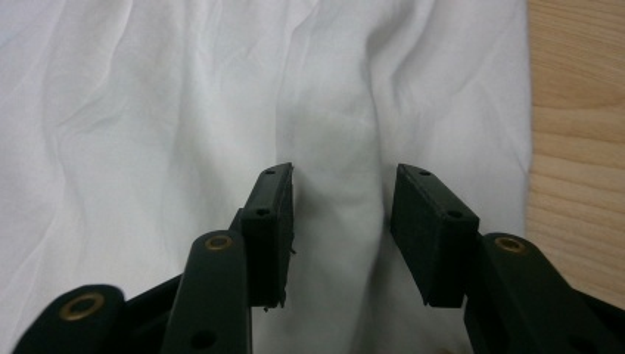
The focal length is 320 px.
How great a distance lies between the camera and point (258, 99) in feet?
0.471

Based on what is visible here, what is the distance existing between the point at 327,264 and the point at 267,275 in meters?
0.027

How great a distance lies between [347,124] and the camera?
11.4cm

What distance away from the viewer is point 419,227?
0.082 m

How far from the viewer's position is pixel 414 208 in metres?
0.085

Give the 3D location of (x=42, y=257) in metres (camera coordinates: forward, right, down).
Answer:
(0.129, -0.110, 0.033)

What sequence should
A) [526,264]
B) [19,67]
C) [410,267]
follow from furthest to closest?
1. [19,67]
2. [410,267]
3. [526,264]

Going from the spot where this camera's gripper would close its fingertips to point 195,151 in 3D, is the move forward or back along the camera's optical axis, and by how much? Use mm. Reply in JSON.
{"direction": "forward", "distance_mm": 27}

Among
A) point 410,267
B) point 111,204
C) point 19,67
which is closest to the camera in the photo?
point 410,267

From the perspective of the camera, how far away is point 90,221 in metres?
0.134

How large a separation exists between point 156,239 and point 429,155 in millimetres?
108

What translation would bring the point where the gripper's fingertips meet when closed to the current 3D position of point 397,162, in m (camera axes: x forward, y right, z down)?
(0.006, 0.023, -0.012)

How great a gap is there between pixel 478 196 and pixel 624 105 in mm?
83

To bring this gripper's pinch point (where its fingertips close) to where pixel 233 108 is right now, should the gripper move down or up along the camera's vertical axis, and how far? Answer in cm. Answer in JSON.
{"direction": "up", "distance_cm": 3.7}

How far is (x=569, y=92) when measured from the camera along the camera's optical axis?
13.3 cm

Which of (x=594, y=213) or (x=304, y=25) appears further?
(x=304, y=25)

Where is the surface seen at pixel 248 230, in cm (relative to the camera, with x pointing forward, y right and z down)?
(7.4, -1.5, 1.3)

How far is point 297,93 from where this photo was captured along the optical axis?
12.9 cm

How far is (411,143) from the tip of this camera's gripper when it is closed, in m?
0.035

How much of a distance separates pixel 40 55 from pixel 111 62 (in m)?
0.045

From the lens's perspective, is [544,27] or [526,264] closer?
[526,264]

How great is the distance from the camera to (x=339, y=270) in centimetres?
9.7

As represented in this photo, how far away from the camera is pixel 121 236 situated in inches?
4.98

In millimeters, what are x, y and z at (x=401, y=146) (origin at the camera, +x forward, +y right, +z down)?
(120, 34, -11)

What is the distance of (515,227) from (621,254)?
1.21 inches

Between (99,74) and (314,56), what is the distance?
118 mm

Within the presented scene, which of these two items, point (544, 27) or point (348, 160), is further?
point (544, 27)
